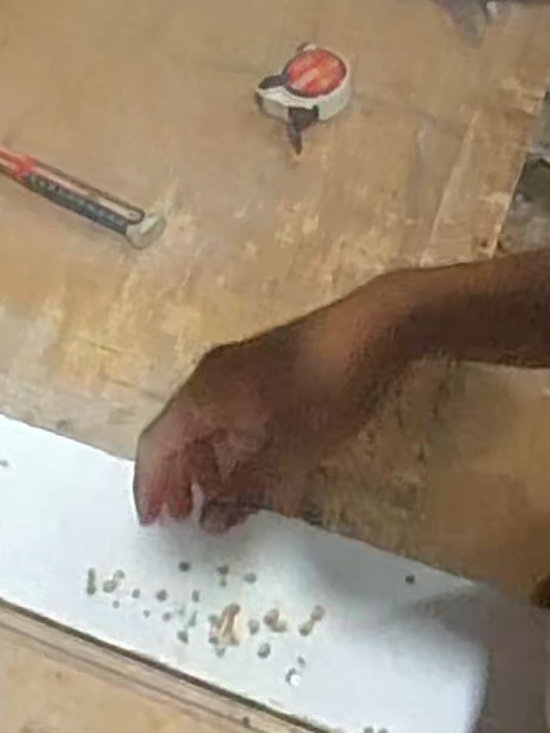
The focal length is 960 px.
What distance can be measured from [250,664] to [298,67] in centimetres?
48.6

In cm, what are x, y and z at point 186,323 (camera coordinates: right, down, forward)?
(-7.0, -3.5, 76.1)

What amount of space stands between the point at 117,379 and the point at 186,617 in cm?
19.3

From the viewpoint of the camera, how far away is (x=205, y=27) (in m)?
0.888

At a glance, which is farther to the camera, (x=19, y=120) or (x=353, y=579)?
(x=19, y=120)

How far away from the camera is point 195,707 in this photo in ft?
1.971

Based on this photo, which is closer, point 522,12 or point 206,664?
point 206,664

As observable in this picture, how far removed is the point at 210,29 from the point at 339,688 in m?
0.593

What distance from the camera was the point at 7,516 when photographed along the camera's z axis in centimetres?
69.3

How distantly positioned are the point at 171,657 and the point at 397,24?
58.6cm

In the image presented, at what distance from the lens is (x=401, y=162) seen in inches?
31.75

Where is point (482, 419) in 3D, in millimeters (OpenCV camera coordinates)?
(151, 38, 703)

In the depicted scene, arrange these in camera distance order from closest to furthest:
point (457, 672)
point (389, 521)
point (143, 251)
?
point (457, 672)
point (389, 521)
point (143, 251)

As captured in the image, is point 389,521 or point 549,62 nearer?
point 389,521

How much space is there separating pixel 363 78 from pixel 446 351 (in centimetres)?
46.5

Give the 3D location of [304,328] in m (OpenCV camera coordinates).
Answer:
(0.015, -0.019, 0.473)

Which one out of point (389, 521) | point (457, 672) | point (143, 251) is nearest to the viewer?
point (457, 672)

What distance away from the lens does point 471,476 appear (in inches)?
27.68

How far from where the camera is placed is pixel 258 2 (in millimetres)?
892

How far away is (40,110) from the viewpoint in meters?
0.853

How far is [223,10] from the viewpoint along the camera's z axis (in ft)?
2.909

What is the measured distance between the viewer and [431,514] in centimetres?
70.0

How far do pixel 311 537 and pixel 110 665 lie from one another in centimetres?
15.9
